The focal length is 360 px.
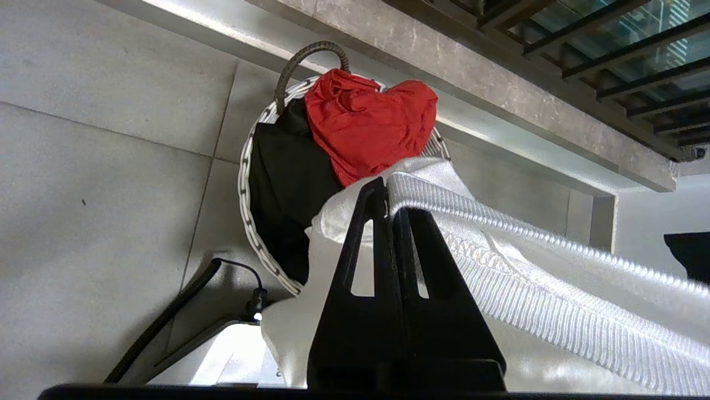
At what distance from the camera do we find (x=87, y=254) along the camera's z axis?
0.69 metres

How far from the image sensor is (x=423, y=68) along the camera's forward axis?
723mm

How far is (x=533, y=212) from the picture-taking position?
49.95 inches

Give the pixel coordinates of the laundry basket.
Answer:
(249, 217)

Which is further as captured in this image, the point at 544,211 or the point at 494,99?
the point at 544,211

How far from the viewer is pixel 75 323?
0.68 meters

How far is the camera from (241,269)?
0.81 metres

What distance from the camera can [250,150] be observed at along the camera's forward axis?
51.1cm

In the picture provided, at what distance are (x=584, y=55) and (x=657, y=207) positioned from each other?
753mm

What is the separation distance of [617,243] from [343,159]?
1.25 meters

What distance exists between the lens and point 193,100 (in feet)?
2.60

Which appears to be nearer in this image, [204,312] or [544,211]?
[204,312]

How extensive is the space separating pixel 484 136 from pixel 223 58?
72.8cm

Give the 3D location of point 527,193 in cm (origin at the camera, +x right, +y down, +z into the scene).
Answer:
(60.3, -3.8, 126.0)

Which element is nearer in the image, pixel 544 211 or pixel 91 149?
pixel 91 149

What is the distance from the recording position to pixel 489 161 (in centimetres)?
119.0

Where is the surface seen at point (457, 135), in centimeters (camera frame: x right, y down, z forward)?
(30.3, -20.4, 107.3)

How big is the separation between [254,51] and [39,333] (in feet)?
2.27
